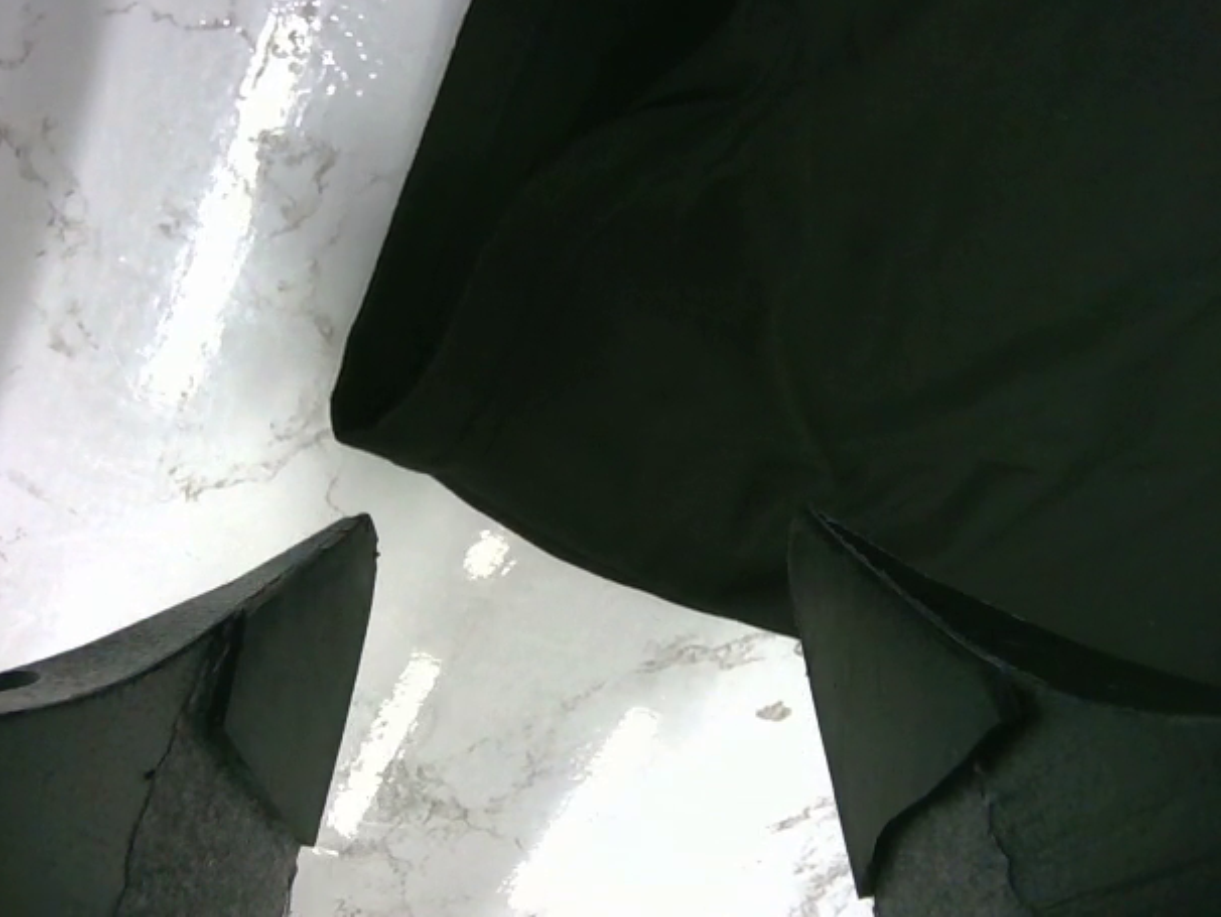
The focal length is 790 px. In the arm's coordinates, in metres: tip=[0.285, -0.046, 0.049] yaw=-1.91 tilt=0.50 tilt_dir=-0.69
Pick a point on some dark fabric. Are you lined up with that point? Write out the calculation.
Dark fabric: pixel (855, 246)
Spot straight below the gripper: (549, 451)
Offset right in the image: about 0.071 m
Offset up in the image: about 0.044 m
Image right, in the arm's axes = (cos(yaw), sin(yaw)) = (cos(-1.91), sin(-1.91)) = (-0.333, -0.943)
Image up, in the arm's axes = (-sin(yaw), cos(yaw)) = (0.943, -0.333)
Move = offset right * image right + offset up * image up = 0.071 * (-0.333, -0.943) + 0.044 * (0.943, -0.333) = (0.018, -0.082) m
New position = tip + move = (0.285, -0.046) + (0.018, -0.082) = (0.303, -0.128) m
Distance to move = sqrt(0.018^2 + (-0.082)^2) = 0.084 m
Lined up (within 0.02 m)? 0.084 >= 0.02, so no
